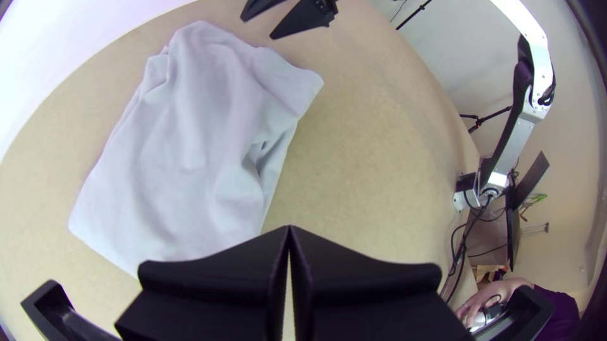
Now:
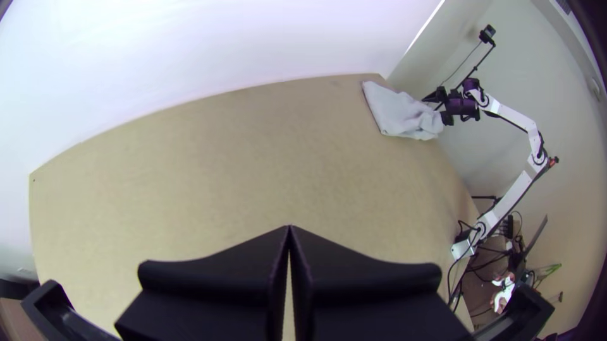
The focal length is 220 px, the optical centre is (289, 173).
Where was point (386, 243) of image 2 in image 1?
[378, 218]
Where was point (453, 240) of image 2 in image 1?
[454, 188]
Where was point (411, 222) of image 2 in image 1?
[407, 177]
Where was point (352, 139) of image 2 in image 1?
[308, 63]
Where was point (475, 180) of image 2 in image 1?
[453, 97]
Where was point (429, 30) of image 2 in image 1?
out of view
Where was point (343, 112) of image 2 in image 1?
hidden
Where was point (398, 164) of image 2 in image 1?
[380, 92]
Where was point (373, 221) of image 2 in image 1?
[356, 191]
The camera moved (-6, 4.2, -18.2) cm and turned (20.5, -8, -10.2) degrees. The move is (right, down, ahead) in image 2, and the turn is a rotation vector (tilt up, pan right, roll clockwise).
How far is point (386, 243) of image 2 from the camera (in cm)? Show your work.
Match in image 1: (378, 218)
Lens distortion: too large to triangulate
Depth ~ 42.2 cm
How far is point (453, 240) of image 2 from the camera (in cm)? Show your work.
Match in image 1: (454, 188)
Lens distortion: too large to triangulate
Depth ~ 49.3 cm
